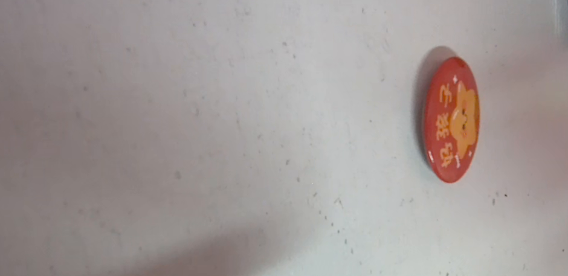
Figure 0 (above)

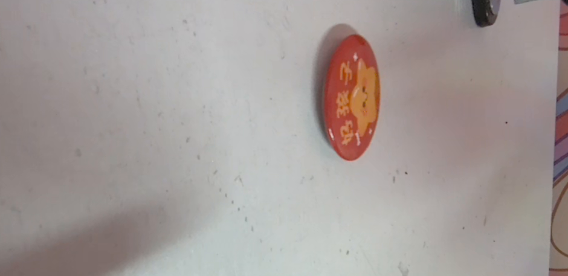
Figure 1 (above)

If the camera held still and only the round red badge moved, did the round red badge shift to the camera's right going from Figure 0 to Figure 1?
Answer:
No.
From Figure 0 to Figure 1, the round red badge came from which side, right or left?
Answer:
Right.
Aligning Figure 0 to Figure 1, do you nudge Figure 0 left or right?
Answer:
Left.
